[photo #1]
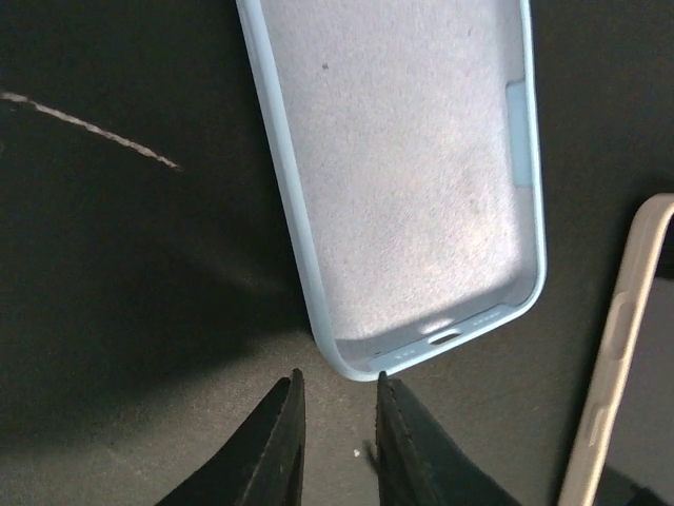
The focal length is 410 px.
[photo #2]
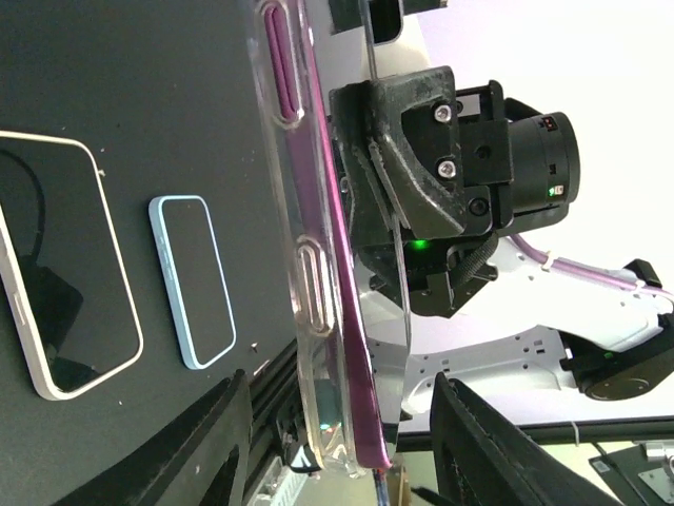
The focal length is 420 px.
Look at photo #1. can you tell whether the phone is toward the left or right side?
right

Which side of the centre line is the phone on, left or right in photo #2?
left

